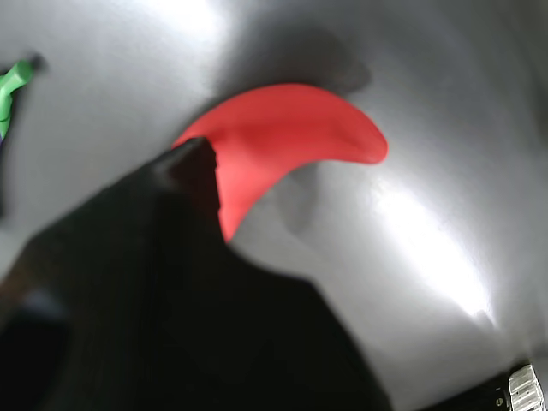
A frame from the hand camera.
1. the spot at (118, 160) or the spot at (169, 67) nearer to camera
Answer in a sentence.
Between the spot at (118, 160) and the spot at (169, 67), the one that comes first in depth is the spot at (169, 67).
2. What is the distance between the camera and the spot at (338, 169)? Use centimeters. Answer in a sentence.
The image puts the spot at (338, 169) at a depth of 16.0 cm.
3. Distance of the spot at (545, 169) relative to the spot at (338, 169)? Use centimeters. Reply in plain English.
Straight-line distance, the spot at (338, 169) to the spot at (545, 169): 11.8 cm.
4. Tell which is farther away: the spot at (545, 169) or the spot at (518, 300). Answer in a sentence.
When the spot at (545, 169) and the spot at (518, 300) are compared by camera distance, the farther is the spot at (518, 300).
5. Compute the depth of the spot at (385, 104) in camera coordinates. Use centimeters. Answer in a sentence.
Looking through the camera, the spot at (385, 104) is about 13.9 cm away.
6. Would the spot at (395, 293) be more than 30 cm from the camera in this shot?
nope
